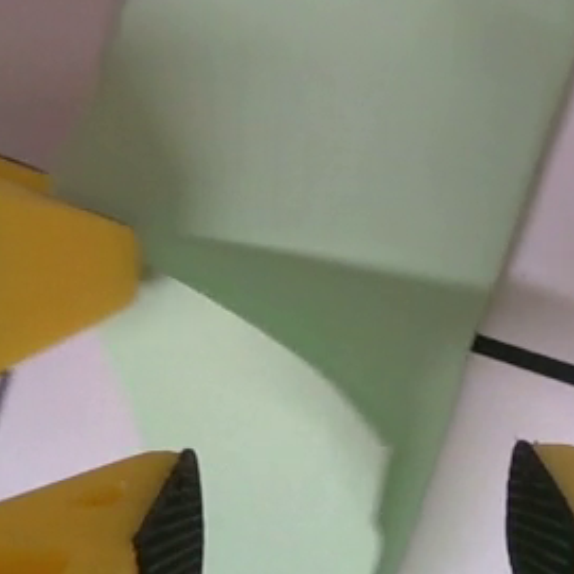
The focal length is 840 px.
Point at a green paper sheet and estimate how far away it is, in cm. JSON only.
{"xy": [317, 126], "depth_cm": 18.9}
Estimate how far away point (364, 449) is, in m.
0.179
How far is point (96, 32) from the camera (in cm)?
24.2
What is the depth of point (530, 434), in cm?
16.5
